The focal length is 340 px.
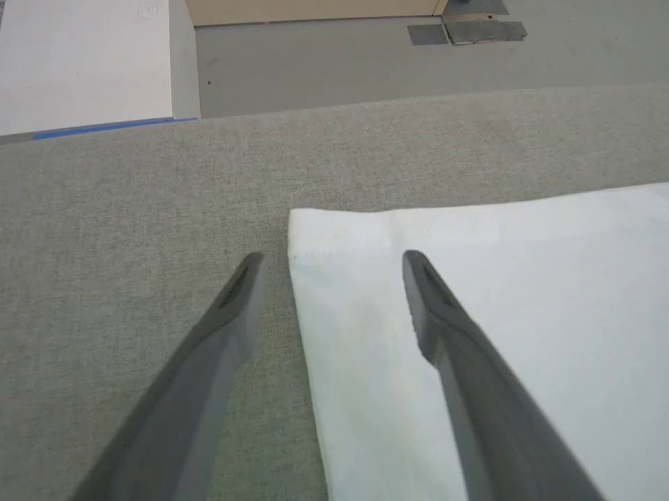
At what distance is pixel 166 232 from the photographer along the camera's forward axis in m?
0.152

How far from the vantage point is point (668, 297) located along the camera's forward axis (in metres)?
0.168

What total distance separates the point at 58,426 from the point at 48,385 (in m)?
0.016

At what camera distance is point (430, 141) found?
0.184m

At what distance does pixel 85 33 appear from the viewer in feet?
1.355

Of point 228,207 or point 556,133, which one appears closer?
point 228,207

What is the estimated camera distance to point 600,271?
0.167 m

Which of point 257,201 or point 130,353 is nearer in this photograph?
point 130,353

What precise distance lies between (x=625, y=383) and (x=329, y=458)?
13.4 cm

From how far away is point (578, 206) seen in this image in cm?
17.8

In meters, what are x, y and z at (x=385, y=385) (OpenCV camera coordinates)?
(0.020, 0.055, 0.141)

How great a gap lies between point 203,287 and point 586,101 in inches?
9.67

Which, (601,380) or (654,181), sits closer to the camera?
(601,380)

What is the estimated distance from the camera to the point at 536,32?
27.36 inches

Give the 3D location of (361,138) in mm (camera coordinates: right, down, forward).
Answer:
(14, -59, 179)

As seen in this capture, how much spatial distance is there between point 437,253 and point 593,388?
88 millimetres

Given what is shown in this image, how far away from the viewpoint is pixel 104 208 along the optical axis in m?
0.152

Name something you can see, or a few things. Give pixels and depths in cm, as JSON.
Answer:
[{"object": "garment", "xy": [539, 312], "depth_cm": 15.7}]
